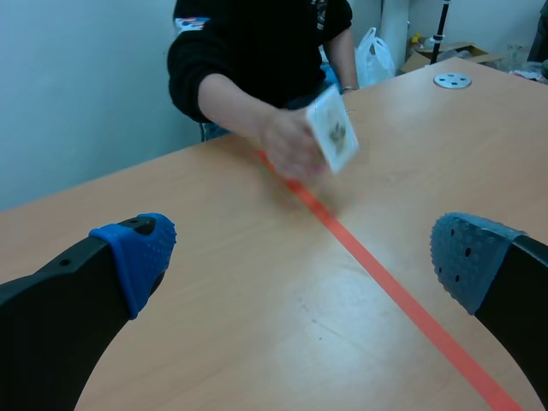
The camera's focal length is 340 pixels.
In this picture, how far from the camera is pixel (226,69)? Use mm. 587 millimeters
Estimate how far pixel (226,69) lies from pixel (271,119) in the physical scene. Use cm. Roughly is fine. 18 centimeters
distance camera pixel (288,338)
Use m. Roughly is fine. 0.35 meters
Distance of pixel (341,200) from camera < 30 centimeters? no
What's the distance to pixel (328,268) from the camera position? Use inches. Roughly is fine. 16 inches
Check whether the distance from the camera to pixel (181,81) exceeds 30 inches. no
